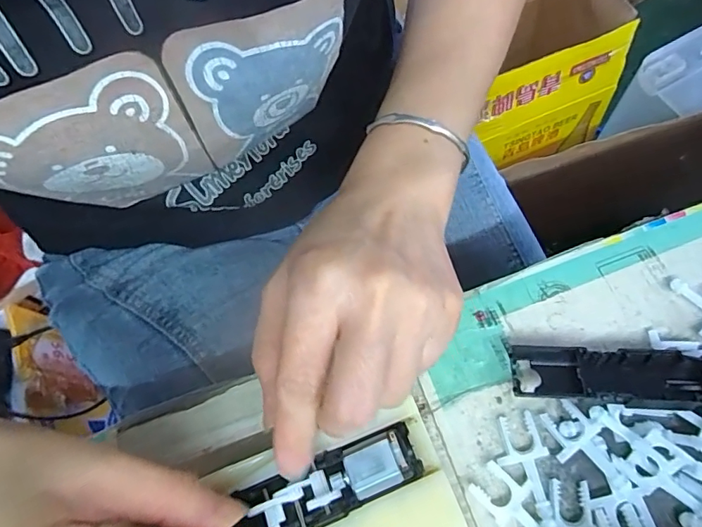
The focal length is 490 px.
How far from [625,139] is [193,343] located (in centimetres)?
52.8

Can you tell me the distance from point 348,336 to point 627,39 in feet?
2.32

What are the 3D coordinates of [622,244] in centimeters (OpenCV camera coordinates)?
(13.8, -1.0, 23.8)

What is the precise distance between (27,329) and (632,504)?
25.22 inches

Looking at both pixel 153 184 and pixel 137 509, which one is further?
pixel 153 184

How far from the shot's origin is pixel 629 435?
195 mm

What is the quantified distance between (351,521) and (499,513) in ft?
0.20

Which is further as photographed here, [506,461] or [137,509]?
[506,461]

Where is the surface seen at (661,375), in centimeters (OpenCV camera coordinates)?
(13.3, 4.8, 20.1)

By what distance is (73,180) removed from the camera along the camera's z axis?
21.9 centimetres

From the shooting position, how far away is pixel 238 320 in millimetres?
301

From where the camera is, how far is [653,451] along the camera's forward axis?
0.19 metres

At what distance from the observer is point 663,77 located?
0.74 metres

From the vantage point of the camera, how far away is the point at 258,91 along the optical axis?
0.22 meters

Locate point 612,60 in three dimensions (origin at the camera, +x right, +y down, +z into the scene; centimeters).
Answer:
(38.4, -29.8, 68.6)

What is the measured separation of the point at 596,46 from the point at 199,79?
2.126 ft

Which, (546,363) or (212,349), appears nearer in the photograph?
(546,363)

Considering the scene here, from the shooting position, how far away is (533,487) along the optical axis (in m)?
0.20

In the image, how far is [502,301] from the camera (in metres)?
0.24

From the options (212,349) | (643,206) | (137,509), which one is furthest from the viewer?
(643,206)

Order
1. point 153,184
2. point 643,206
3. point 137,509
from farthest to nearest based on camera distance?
1. point 643,206
2. point 153,184
3. point 137,509

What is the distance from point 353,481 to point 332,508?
15mm

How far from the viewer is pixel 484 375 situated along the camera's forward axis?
0.734 ft
